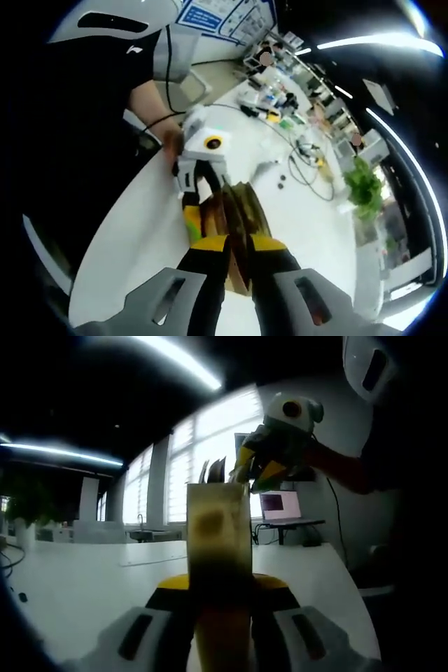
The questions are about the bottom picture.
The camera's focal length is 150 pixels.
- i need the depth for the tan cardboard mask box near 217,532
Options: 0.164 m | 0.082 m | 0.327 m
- 0.082 m
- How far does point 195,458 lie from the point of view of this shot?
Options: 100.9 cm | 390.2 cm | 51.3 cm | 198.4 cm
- 198.4 cm
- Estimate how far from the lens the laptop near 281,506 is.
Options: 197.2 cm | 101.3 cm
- 101.3 cm
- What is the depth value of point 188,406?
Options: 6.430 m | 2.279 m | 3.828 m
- 2.279 m
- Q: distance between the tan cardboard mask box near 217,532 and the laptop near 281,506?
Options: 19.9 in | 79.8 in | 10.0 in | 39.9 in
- 39.9 in
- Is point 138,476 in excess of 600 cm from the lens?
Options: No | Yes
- No
